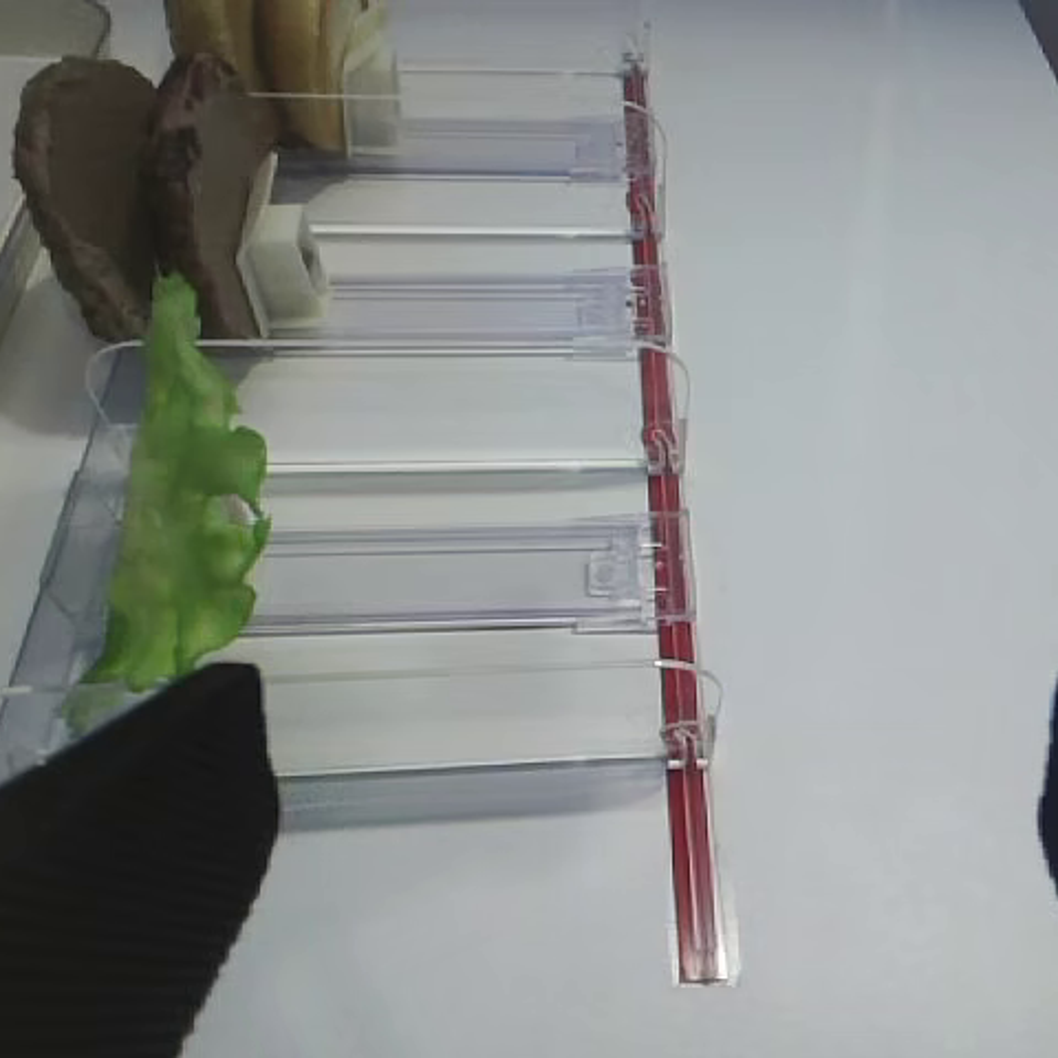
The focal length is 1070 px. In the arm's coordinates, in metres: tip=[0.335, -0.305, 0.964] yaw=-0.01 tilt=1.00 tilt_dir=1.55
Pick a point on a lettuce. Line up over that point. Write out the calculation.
Lettuce: pixel (177, 519)
Spot straight below the gripper: (655, 1046)
Offset right in the image ≈ -0.112 m
Offset up in the image ≈ 0.100 m
Image right, in the arm's axes = (cos(yaw), sin(yaw)) = (cos(-0.01), sin(-0.01)) = (1.000, -0.010)
Image up, in the arm's axes = (-sin(yaw), cos(yaw)) = (0.010, 1.000)
Move = offset right · image right + offset up · image up = -0.112 · (1.000, -0.010) + 0.100 · (0.010, 1.000) = (-0.111, 0.101) m
Target = tip + move = (0.335, -0.305) + (-0.111, 0.101) = (0.224, -0.204) m
Distance to move = √((-0.111)² + 0.101²) = 0.150 m
Already lined up (within 0.02 m)? 0.150 ≥ 0.02, so no
